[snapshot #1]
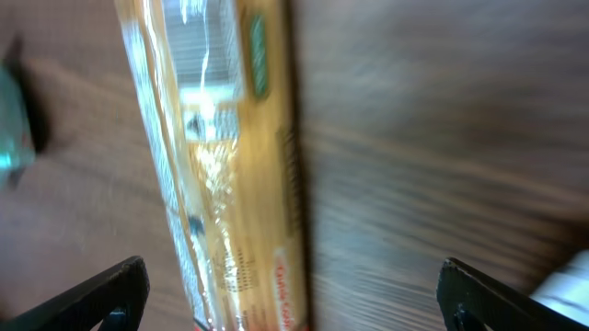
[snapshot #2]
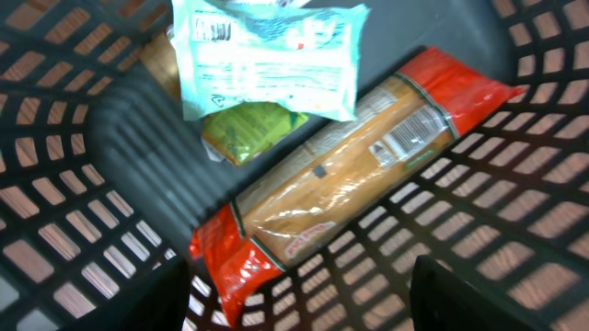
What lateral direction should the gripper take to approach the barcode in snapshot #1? Left
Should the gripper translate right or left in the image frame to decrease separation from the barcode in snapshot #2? Right
